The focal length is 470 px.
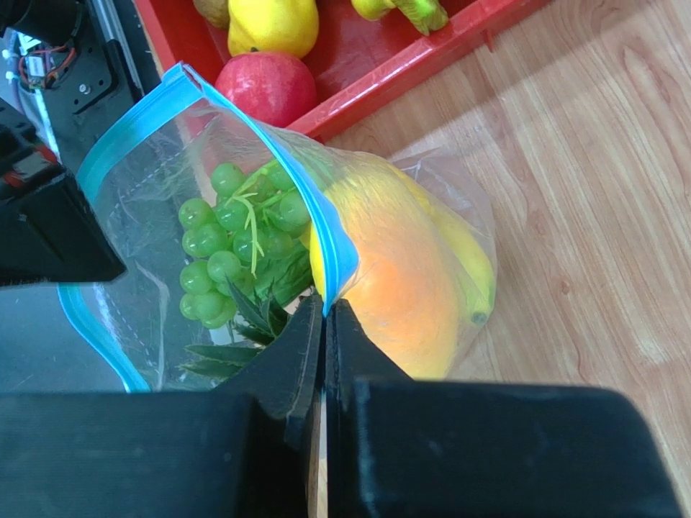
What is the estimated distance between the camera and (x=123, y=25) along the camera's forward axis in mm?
486

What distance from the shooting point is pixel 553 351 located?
1.122 ft

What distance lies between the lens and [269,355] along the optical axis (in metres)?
0.097

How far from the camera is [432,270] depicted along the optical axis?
0.194 meters

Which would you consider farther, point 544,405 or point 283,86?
point 283,86

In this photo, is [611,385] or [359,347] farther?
[611,385]

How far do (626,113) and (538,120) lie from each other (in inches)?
2.17

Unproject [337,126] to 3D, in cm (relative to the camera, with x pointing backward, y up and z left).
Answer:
(-36.2, 10.4, 0.6)

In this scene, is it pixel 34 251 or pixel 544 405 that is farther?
pixel 34 251

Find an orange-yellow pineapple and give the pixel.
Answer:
(403, 291)

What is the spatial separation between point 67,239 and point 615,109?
345 mm

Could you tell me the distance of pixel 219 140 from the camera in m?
0.199

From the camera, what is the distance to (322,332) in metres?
0.117

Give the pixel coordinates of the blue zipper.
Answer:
[300,180]

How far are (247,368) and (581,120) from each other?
0.326 meters

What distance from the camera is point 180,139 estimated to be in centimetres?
19.4

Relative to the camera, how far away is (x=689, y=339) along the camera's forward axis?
314mm

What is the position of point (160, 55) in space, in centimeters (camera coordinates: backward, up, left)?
(-36.1, 16.3, 14.8)

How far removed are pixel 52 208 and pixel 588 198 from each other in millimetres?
326

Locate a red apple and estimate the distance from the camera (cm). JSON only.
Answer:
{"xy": [265, 86], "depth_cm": 33.3}
